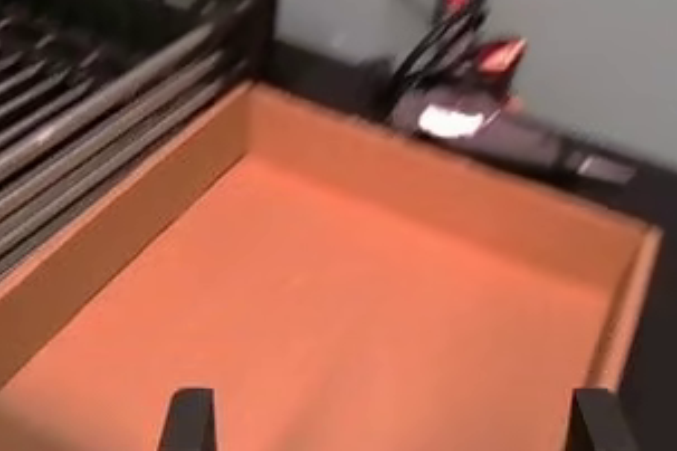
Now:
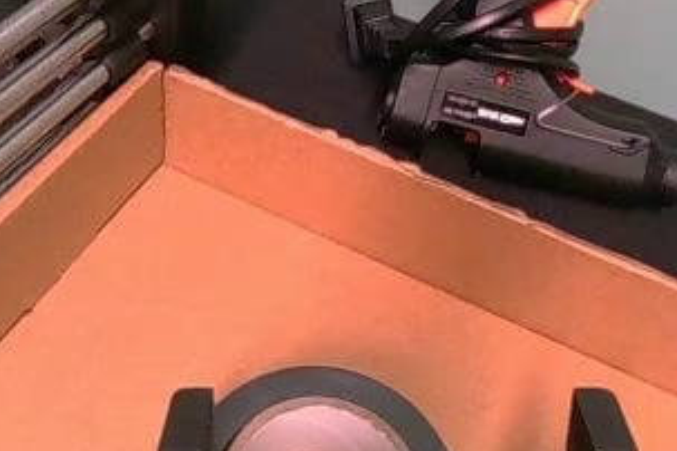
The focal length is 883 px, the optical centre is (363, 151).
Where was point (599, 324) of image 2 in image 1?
[516, 236]
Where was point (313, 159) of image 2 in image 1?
[339, 142]
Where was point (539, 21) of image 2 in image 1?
[484, 64]
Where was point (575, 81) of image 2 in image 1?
[511, 99]
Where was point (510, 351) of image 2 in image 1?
[462, 257]
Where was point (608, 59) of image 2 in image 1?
[540, 96]
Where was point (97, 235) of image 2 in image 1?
[206, 190]
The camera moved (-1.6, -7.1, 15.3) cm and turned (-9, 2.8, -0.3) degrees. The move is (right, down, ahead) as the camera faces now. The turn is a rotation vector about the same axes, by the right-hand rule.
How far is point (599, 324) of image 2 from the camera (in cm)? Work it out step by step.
Same point in image 1: (516, 236)
Lens distortion: small
With the camera's turn undone = (516, 236) rotated by (9, -2.8, 0.3) degrees = (471, 98)
Shift in y = 98 - 324 = -226 px
Pixels from centre = 98 - 151 = -53 px
Depth = (focal length * move down - pixels from centre * move ahead) / shift = (883 * (-7.1) - (-53) * 15.3) / (-226) = (-6269.3 - (-810.9)) / (-226) = -5458.4 / (-226) = 24.2 cm
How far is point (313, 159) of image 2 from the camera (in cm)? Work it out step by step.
Same point in image 1: (339, 142)
Lens distortion: small
With the camera's turn undone = (339, 142) rotated by (9, -2.8, 0.3) degrees = (295, 1)
Shift in y = 1 - 159 = -158 px
Pixels from centre = 1 - 151 = -150 px
Depth = (focal length * move down - pixels from centre * move ahead) / shift = (883 * (-7.1) - (-150) * 15.3) / (-158) = (-6269.3 - (-2295)) / (-158) = -3974.3 / (-158) = 25.2 cm
